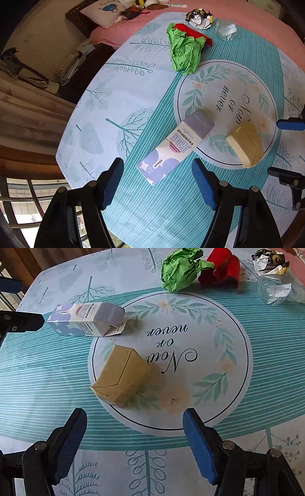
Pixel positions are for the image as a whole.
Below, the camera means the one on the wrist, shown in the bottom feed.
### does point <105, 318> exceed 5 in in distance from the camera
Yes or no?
Yes.

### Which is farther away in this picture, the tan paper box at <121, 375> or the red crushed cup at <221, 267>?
The red crushed cup.

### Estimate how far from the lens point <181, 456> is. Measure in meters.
Roughly 0.151 m.

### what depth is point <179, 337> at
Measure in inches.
Roughly 8.2 in.

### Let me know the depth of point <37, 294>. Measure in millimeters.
Roughly 313 mm.

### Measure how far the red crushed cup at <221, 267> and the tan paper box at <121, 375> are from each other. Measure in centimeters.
Roughly 20.8 cm.

